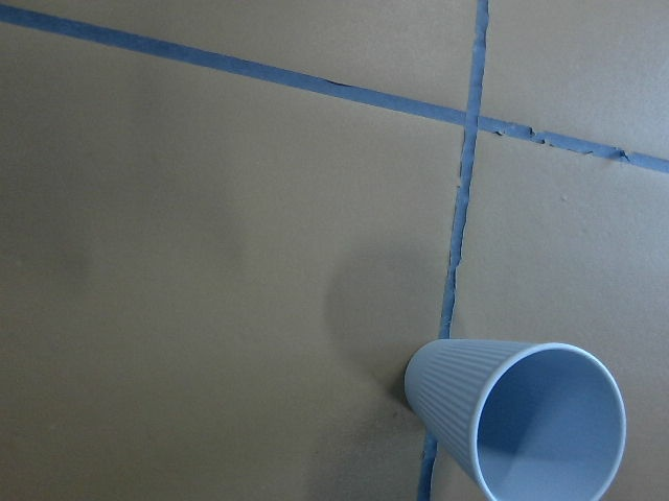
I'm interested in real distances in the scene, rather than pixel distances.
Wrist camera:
- Based on this photo, what's the distance between the spot at pixel column 33, row 357 and the spot at pixel column 94, row 26?
- approx. 18.7 centimetres
- Estimate the distance from the camera to the spot at pixel column 537, row 462.
- approx. 25.8 centimetres
- Please tell me the depth of the spot at pixel column 144, row 148 as seen from the camera.
- approx. 27.9 centimetres
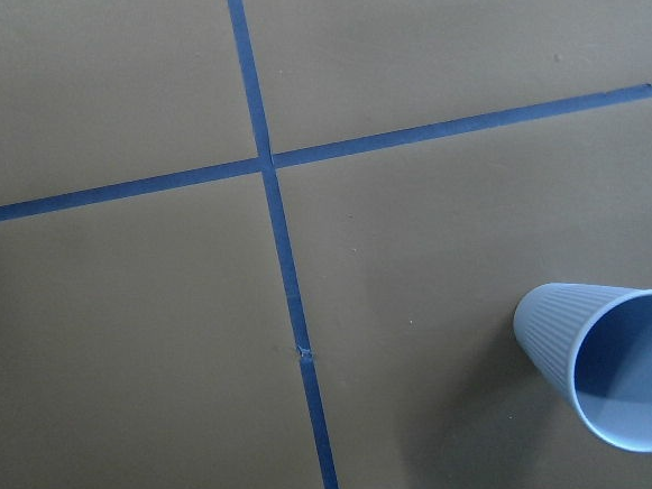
- Based on this photo, what's the distance between the spot at pixel column 255, row 335 and the spot at pixel column 640, row 268?
- approx. 26.5 centimetres
- Estimate the distance from the camera to the spot at pixel column 213, row 80.
- approx. 33.8 centimetres
- Please tell me the depth of the spot at pixel column 174, row 478 as seen from the camera.
- approx. 35.5 centimetres
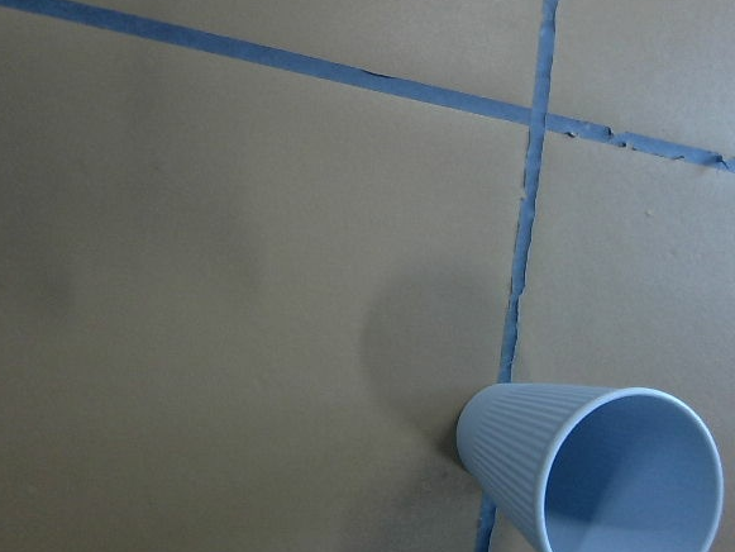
- Based on this photo, what's the distance between the spot at pixel column 454, row 46 and the spot at pixel column 392, row 377?
- approx. 18.3 centimetres
- Estimate the distance from the camera to the spot at pixel column 29, row 82.
- approx. 27.0 centimetres
- Please tell me the depth of the spot at pixel column 392, row 377 as seen from the camera.
- approx. 30.9 centimetres
